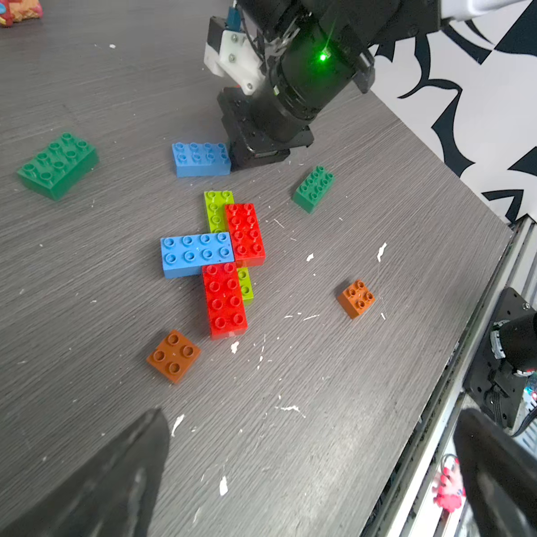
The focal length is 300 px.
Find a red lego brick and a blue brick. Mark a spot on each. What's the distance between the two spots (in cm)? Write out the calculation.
Red lego brick: at (224, 303), depth ≈ 27.5 cm
Blue brick: at (189, 252), depth ≈ 28.3 cm
Offset in the image plane ≈ 5.7 cm
Depth offset = 28.3 - 27.5 = 0.8 cm
Distance = √(offset in the image plane² + depth offset²) = √(5.7² + 0.8²) = 5.8 cm
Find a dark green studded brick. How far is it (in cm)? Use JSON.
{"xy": [66, 159], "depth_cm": 30.0}
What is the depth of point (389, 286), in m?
0.407
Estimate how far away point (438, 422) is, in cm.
34.3
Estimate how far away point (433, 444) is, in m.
0.329
